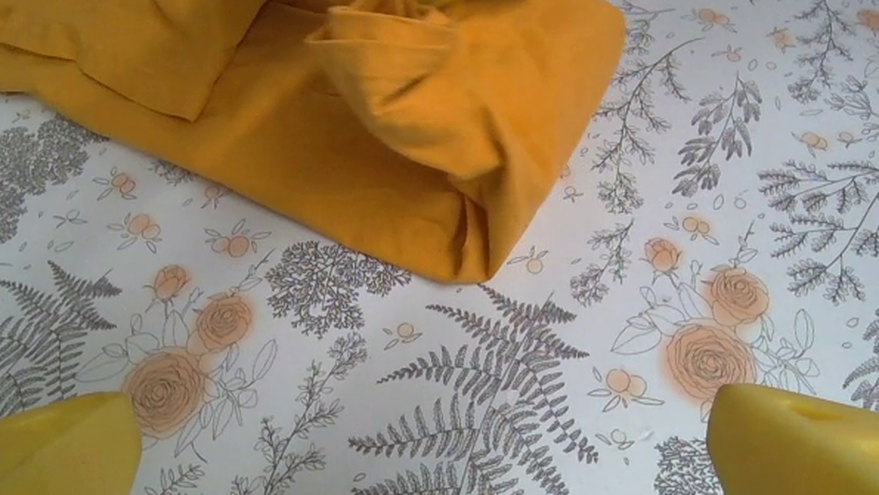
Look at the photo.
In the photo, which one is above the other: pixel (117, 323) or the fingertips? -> pixel (117, 323)
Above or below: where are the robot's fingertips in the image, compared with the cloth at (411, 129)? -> below
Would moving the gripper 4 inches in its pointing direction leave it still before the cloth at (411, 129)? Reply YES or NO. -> YES
